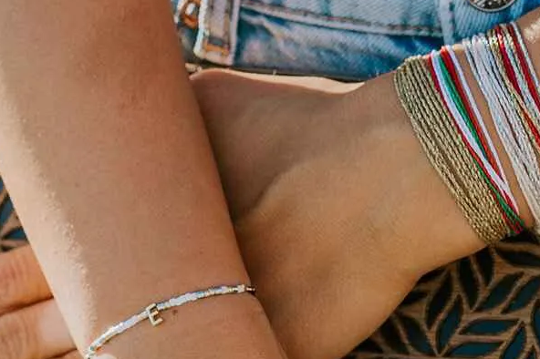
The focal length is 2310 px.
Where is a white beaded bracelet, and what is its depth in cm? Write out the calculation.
Position in the image: (160, 308)
Edges: (85, 349), (245, 282)
Apparent span = √((245 - 85)² + (349 - 282)²) = 173 px
True span ≈ 4.6 cm
Distance from the camera = focal length · true span / apparent span = 2310 · 4.6 / 173 = 61.4 cm
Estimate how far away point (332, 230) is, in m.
0.636
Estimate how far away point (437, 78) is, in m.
0.626
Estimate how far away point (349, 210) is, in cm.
63.4
